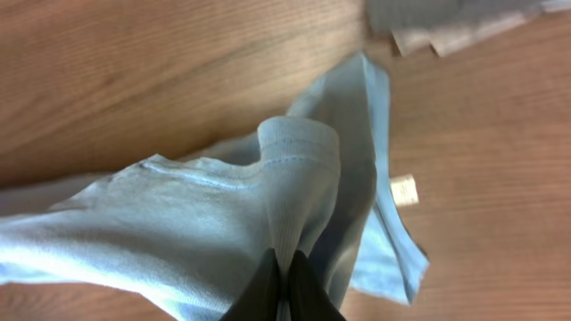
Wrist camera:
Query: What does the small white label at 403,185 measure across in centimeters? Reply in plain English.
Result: 2.4 cm wide.
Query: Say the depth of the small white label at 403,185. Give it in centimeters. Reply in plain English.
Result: The small white label at 403,185 sits about 28.4 cm away.
